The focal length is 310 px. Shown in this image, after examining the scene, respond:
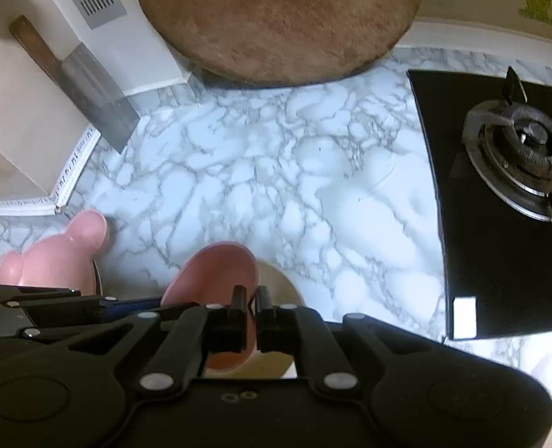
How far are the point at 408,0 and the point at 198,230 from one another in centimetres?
42.1

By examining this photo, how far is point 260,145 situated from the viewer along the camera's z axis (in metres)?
0.428

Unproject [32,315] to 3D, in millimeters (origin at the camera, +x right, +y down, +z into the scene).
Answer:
(-128, 50, 123)

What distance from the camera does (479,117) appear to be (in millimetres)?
295

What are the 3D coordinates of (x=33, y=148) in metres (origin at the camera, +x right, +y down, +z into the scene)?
(-0.342, -0.108, 0.335)

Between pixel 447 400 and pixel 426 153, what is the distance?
0.377m

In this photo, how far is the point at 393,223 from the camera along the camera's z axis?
32.8cm

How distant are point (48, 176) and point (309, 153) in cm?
38.2

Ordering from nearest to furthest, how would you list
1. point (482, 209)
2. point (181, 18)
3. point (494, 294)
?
point (494, 294), point (482, 209), point (181, 18)

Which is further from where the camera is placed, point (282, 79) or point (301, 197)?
point (282, 79)

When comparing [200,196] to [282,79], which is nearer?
[200,196]

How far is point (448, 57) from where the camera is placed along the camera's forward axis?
44.9 cm

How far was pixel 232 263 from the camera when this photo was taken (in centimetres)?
17.7

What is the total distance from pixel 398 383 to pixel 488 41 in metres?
0.649

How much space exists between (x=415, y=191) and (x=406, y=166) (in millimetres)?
39

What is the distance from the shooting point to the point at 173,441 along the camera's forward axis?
0.132 ft

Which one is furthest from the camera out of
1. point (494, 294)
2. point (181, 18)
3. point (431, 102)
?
point (431, 102)

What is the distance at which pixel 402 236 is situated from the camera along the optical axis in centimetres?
31.9

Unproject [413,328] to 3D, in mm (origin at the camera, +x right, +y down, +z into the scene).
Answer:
(135, 101, 270)

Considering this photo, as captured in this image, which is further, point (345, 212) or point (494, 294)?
point (345, 212)

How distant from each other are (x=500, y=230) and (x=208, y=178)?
0.376 metres

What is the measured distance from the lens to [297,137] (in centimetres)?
42.0

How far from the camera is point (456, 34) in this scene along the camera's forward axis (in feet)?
1.404
